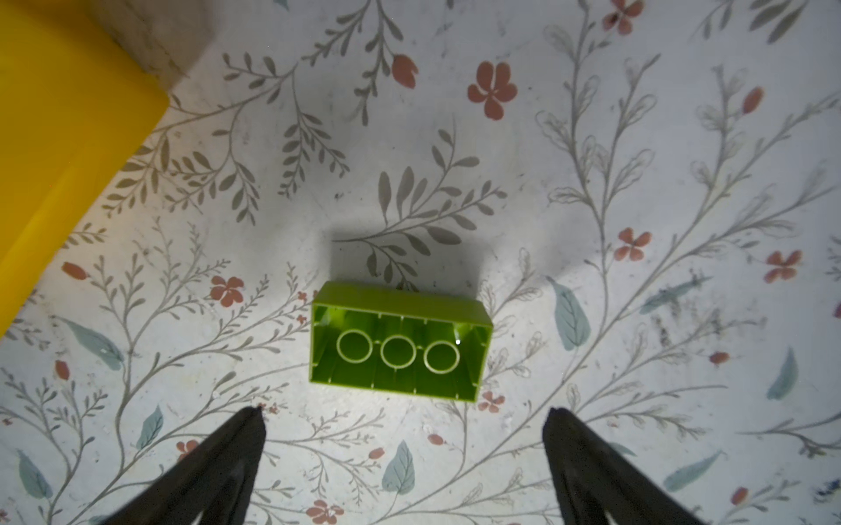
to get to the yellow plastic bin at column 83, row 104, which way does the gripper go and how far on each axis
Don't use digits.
Left eight centimetres / up nine centimetres / forward two centimetres.
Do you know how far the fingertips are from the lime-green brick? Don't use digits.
Three centimetres.
